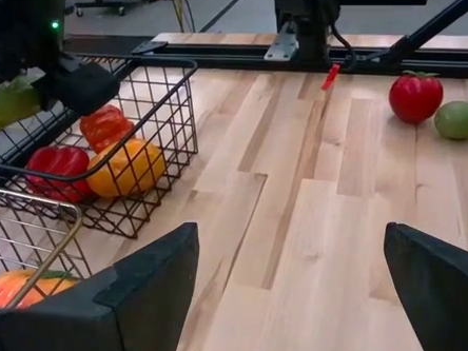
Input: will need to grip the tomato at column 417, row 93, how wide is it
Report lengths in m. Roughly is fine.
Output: about 0.07 metres
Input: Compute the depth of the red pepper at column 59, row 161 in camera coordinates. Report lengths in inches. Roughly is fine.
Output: about 15 inches
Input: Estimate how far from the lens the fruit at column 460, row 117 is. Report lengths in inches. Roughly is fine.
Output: about 17 inches
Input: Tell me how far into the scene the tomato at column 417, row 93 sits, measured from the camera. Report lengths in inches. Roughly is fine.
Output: about 18 inches
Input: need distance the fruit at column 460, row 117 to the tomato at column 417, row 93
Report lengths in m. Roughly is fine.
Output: about 0.06 metres
